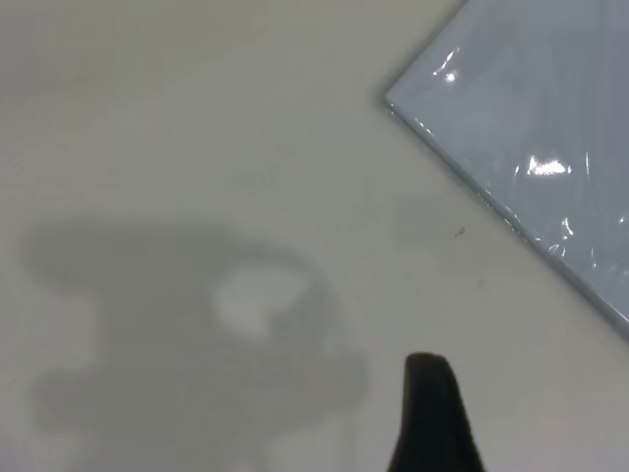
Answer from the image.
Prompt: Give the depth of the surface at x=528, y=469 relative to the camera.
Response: 36.0 centimetres

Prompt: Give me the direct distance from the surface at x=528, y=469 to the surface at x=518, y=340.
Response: 6.9 centimetres

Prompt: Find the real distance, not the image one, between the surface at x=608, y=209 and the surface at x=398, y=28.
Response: 14.6 centimetres

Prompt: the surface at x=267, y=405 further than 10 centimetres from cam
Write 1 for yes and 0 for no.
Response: 1

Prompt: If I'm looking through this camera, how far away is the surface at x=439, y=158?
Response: 35.4 centimetres

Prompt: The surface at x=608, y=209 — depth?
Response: 35.3 centimetres

